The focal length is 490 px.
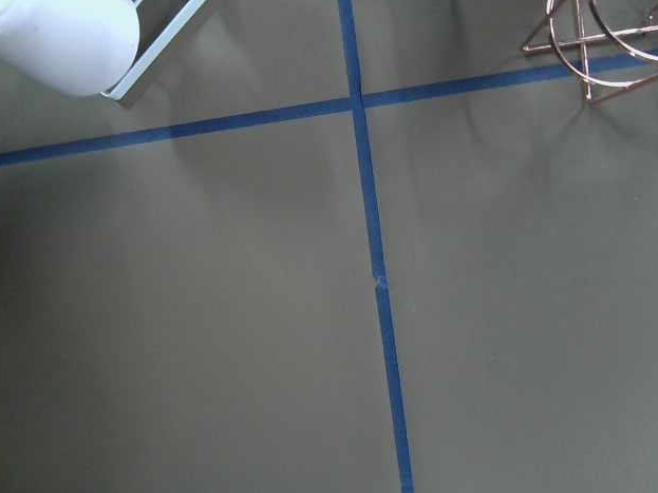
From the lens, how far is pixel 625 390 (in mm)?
366

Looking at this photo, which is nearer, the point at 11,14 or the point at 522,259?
the point at 11,14

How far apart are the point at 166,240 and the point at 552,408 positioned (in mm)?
326

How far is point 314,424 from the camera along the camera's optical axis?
39.3cm

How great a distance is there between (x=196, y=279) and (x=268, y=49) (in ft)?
0.606

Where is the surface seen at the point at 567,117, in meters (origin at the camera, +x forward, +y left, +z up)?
(0.350, -0.171, 0.092)

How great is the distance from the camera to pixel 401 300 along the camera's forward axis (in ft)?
1.233

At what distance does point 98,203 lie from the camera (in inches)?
15.44

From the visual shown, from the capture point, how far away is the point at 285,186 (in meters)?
0.376

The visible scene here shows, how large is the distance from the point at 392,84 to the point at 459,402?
246 mm

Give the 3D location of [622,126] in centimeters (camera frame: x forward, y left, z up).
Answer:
(34.7, -20.9, 8.6)

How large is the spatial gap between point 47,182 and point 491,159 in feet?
1.139

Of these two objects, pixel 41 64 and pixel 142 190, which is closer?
pixel 41 64

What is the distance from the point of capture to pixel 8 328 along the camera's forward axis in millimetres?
411

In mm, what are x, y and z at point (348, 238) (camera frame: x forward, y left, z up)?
(375, -15, 6)

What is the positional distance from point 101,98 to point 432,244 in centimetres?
27.9

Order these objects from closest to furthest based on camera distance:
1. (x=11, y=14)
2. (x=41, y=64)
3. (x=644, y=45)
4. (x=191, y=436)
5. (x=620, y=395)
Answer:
(x=11, y=14) < (x=41, y=64) < (x=644, y=45) < (x=620, y=395) < (x=191, y=436)

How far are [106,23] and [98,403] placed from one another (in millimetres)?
298

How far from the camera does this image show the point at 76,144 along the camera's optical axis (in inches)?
15.31

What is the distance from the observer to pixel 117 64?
0.940 ft

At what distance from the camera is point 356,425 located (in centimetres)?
39.0

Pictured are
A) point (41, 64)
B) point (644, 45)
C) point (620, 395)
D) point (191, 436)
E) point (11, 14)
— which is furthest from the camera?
point (191, 436)

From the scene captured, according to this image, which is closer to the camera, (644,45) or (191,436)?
(644,45)
